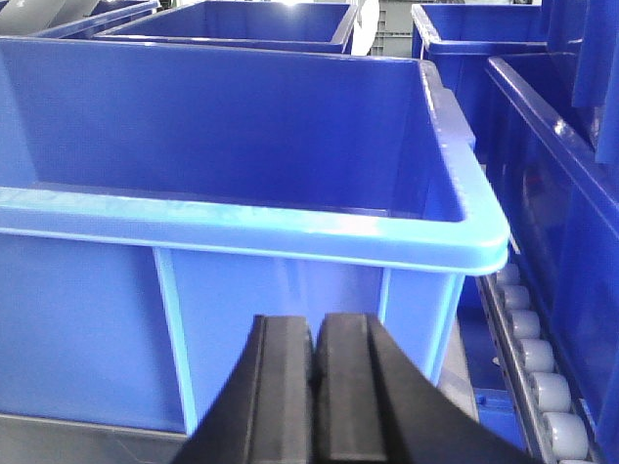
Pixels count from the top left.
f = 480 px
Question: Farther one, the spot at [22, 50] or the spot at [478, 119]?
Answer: The spot at [478, 119].

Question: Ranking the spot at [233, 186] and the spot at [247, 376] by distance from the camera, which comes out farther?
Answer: The spot at [233, 186] is more distant.

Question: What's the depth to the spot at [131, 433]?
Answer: The spot at [131, 433] sits about 30.8 cm away.

